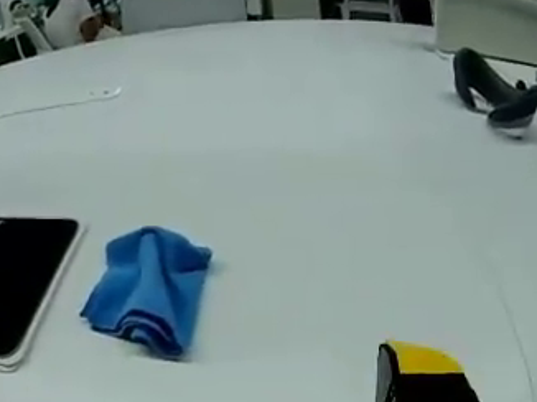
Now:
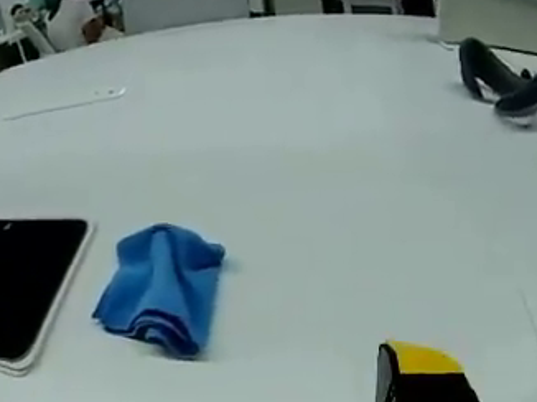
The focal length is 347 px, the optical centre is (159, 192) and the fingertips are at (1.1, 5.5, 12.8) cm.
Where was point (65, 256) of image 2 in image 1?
[55, 255]
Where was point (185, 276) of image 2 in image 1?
[172, 278]
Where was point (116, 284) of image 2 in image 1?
[104, 284]
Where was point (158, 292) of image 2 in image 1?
[145, 293]
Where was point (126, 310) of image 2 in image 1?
[112, 310]
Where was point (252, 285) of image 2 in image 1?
[240, 287]
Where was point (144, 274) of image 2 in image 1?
[131, 275]
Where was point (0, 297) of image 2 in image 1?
out of view
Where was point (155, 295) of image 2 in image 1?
[142, 296]
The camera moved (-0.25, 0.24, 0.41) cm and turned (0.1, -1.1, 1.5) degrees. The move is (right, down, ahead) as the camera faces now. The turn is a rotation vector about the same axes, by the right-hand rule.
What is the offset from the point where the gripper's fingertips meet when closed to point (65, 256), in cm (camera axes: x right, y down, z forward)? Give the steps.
Match in image 1: (55, 255)
Lens distortion: small
Corrected for the turn = (55, 255) rotated by (-0.1, 1.1, -1.5) degrees = (64, 258)
Parallax in y = 258 - 256 = 2 px, too small to triangulate
Estimated depth ≈ 29.2 cm
Right of the camera ≈ -8.3 cm
Down from the camera ≈ 5.6 cm
Offset = (right, down, depth) - fingertips = (-8.3, 5.6, 29.2) - (1.1, 5.5, 12.8) = (-9.4, 0.1, 16.4) cm
If I closed now, would that point be between the fingertips? no
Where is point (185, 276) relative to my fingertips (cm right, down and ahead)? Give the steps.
Match in image 1: (172, 278)
Lens distortion: small
Corrected for the turn = (172, 278) rotated by (-0.1, 1.1, -1.5) degrees = (181, 278)
Parallax in x = 181 - 185 = -4 px, too small to triangulate
Estimated depth ≈ 24.4 cm
Right of the camera = (x - centre x) × depth / focal length = (185 - 159) × 24.4 / 347 = 1.8 cm
Down from the camera = (y - centre y) × depth / focal length = (276 - 192) × 24.4 / 347 = 5.9 cm
Offset = (right, down, depth) - fingertips = (1.8, 5.9, 24.4) - (1.1, 5.5, 12.8) = (0.7, 0.4, 11.6) cm
If I closed now, would that point be between the fingertips? no
